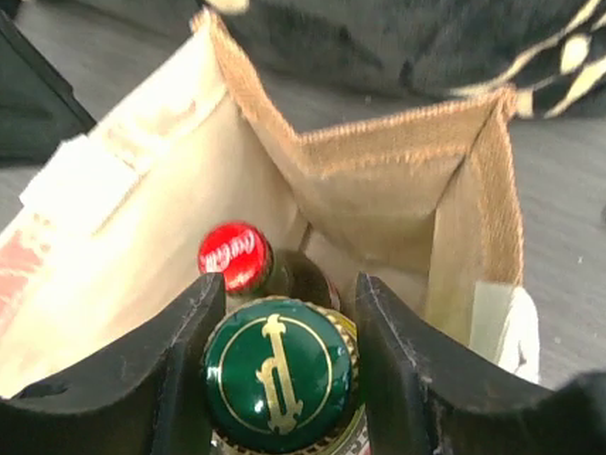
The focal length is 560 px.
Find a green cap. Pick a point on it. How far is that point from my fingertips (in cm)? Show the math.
Where the fingertips would meet: at (290, 287), depth ~ 14.9 cm
Green cap: at (279, 366), depth ~ 11.0 cm
Forward = object depth - fingertip depth = 11.0 - 14.9 = -3.9 cm
Right of the fingertips ~ -0.2 cm
Down from the fingertips ~ 1.1 cm
Total distance = sqrt(forward**2 + right**2 + down**2) = sqrt((-3.9)**2 + (-0.2)**2 + 1.1**2) = 4.1 cm
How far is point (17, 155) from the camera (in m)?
0.228
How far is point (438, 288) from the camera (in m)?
0.267
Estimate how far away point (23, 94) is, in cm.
21.8
